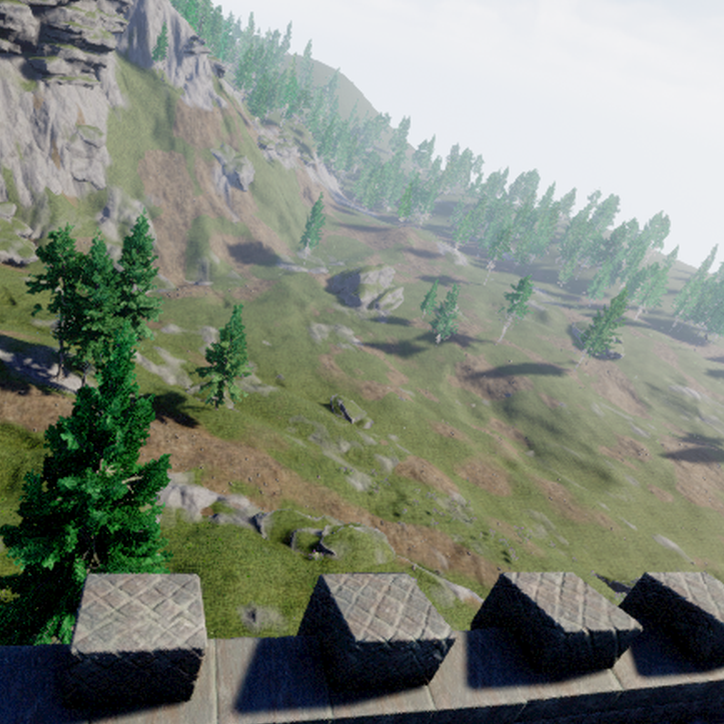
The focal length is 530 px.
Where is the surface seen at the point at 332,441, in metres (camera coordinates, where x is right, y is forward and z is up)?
(-3.10, 52.23, -7.24)

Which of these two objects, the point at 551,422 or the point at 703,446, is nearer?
the point at 551,422

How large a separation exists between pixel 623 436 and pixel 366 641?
80.7 metres

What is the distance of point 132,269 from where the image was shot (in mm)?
40588

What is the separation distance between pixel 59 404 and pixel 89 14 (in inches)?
2584

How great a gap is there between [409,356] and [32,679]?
7576 centimetres

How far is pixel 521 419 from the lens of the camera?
256 feet

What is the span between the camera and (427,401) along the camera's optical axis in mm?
72206

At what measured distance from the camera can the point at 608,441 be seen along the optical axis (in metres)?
77.1

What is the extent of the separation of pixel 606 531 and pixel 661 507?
12.9m

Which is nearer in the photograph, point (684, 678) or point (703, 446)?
point (684, 678)

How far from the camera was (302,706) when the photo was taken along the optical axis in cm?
670

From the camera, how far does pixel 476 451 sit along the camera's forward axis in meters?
63.8

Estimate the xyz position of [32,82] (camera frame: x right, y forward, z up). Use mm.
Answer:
(-46455, 66460, 39331)

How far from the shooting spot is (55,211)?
67683 mm

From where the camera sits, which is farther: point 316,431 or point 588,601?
point 316,431

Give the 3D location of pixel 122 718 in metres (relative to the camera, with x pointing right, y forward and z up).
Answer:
(-2.58, 5.92, -3.74)

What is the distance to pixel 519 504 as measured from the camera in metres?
57.5

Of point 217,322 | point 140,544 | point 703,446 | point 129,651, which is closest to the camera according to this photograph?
point 129,651

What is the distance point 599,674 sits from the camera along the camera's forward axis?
853cm

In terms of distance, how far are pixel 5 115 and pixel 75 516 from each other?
73.2 m

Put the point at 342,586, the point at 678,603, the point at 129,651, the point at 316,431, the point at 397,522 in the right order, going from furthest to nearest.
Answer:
the point at 316,431
the point at 397,522
the point at 678,603
the point at 342,586
the point at 129,651

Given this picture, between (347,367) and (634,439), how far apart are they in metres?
40.8
